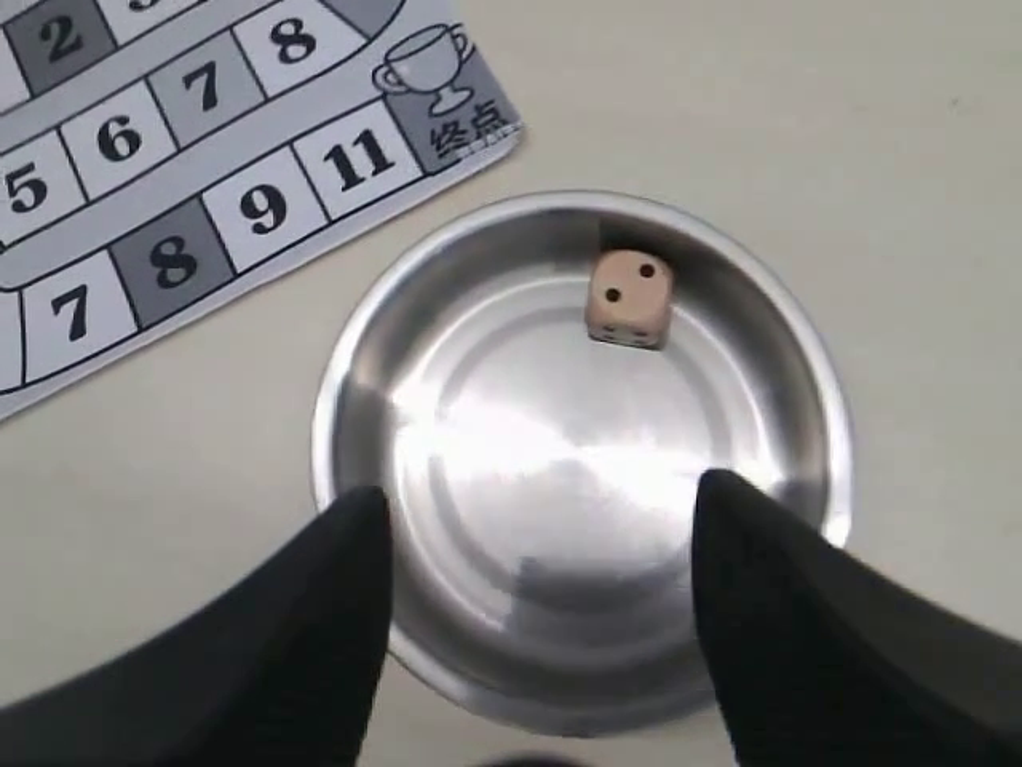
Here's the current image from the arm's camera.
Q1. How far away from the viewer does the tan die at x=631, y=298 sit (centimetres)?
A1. 28.3 centimetres

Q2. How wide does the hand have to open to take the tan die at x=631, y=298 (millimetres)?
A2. 30 millimetres

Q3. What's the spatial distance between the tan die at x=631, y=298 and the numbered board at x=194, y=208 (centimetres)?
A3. 19.9 centimetres

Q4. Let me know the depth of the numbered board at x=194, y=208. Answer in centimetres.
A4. 34.9 centimetres

